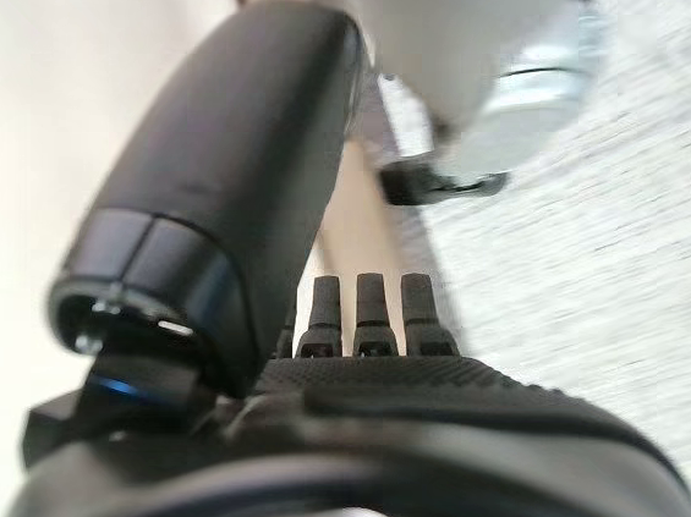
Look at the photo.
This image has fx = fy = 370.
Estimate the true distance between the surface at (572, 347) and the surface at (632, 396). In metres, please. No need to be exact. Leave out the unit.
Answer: 0.11
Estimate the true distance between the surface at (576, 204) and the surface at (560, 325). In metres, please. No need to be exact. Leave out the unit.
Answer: 0.18
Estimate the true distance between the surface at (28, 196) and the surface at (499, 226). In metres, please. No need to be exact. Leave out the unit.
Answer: 0.56
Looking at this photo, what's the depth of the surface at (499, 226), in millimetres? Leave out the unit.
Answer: 577
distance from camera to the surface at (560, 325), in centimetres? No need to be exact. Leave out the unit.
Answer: 57
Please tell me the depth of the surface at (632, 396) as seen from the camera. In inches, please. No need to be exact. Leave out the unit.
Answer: 22
